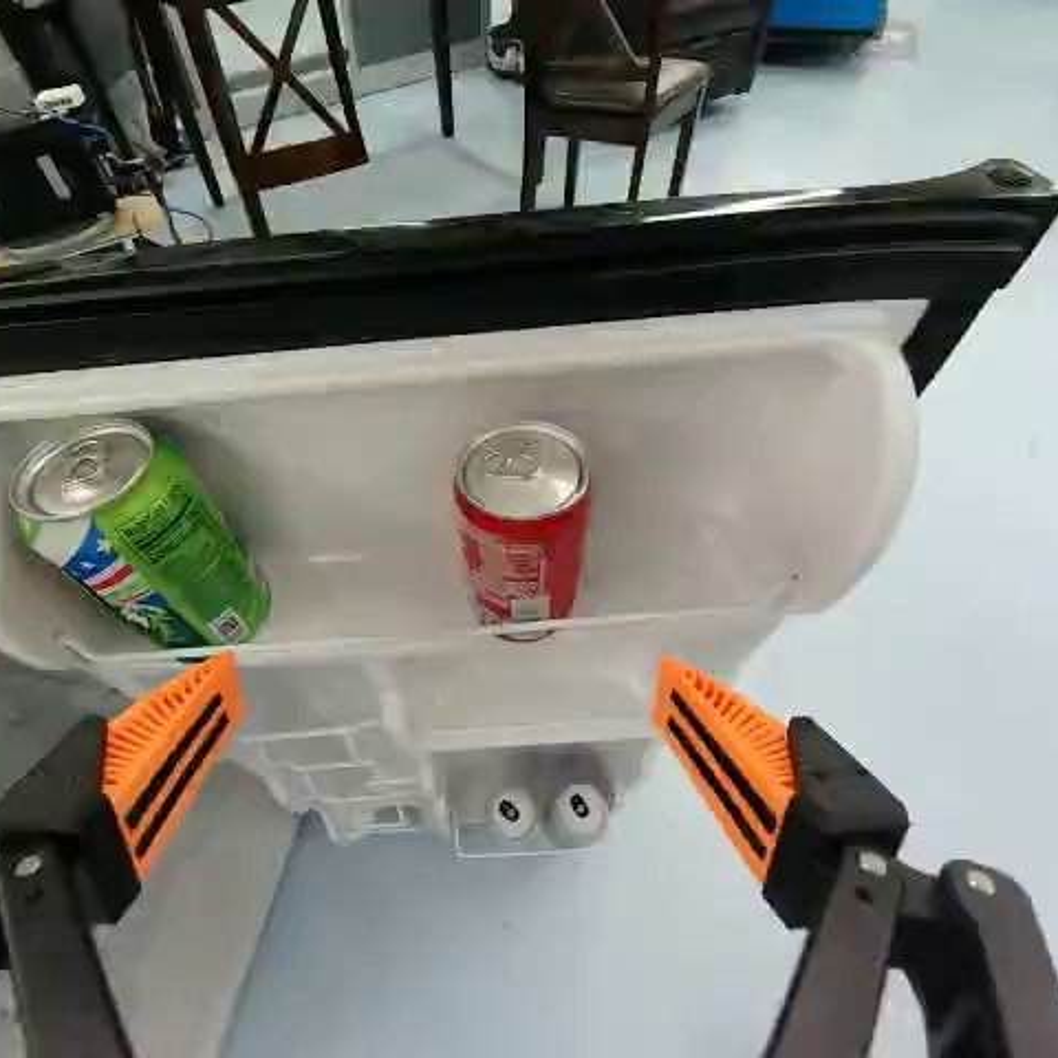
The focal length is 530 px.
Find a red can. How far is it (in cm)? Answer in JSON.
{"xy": [523, 530], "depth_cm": 19.9}
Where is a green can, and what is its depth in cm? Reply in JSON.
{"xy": [139, 543], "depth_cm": 20.1}
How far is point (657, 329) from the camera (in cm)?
19.2
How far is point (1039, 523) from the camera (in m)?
1.03
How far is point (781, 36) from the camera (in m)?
2.58
